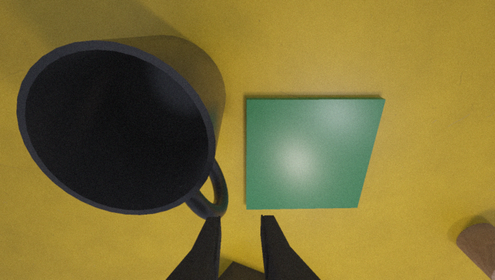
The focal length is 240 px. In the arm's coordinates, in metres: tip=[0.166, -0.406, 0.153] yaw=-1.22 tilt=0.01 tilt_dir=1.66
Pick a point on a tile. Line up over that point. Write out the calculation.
Tile: at (309, 150)
Going straight down, the gripper lands at: (240, 155)
Gap right in the image ≈ 0.054 m
Gap up in the image ≈ 0.006 m
Image right, in the arm's axes = (cos(yaw), sin(yaw)) = (cos(-1.22), sin(-1.22)) = (0.344, -0.939)
Image up, in the arm's axes = (-sin(yaw), cos(yaw)) = (0.939, 0.344)
Move = gap right * image right + gap up * image up = 0.054 * (0.344, -0.939) + 0.006 * (0.939, 0.344) = (0.024, -0.049) m
New position = tip + move = (0.166, -0.406) + (0.024, -0.049) = (0.190, -0.455) m
Length of the move = sqrt(0.024^2 + (-0.049)^2) = 0.055 m
Already lined up (within 0.02 m)? 0.055 >= 0.02, so no
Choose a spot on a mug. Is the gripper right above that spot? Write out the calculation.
Mug: at (127, 123)
Going straight down, the gripper lands at: (240, 155)
Gap right in the image ≈ -0.080 m
Gap up in the image ≈ 0.031 m
Image right, in the arm's axes = (cos(yaw), sin(yaw)) = (cos(-1.22), sin(-1.22)) = (0.344, -0.939)
Image up, in the arm's axes = (-sin(yaw), cos(yaw)) = (0.939, 0.344)
Move = gap right * image right + gap up * image up = -0.080 * (0.344, -0.939) + 0.031 * (0.939, 0.344) = (0.002, 0.086) m
New position = tip + move = (0.166, -0.406) + (0.002, 0.086) = (0.168, -0.320) m
Length of the move = sqrt(0.002^2 + 0.086^2) = 0.086 m
Lined up (within 0.02 m)? 0.086 >= 0.02, so no
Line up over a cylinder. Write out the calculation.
Cylinder: at (480, 247)
Going straight down, the gripper lands at: (240, 155)
Gap right in the image ≈ 0.221 m
Gap up in the image ≈ -0.089 m
Image right, in the arm's axes = (cos(yaw), sin(yaw)) = (cos(-1.22), sin(-1.22)) = (0.344, -0.939)
Image up, in the arm's axes = (-sin(yaw), cos(yaw)) = (0.939, 0.344)
Move = gap right * image right + gap up * image up = 0.221 * (0.344, -0.939) + (-0.089) * (0.939, 0.344) = (-0.008, -0.238) m
New position = tip + move = (0.166, -0.406) + (-0.008, -0.238) = (0.158, -0.644) m
Length of the move = sqrt((-0.008)^2 + (-0.238)^2) = 0.238 m
Already lined up (within 0.02 m)? 0.238 >= 0.02, so no
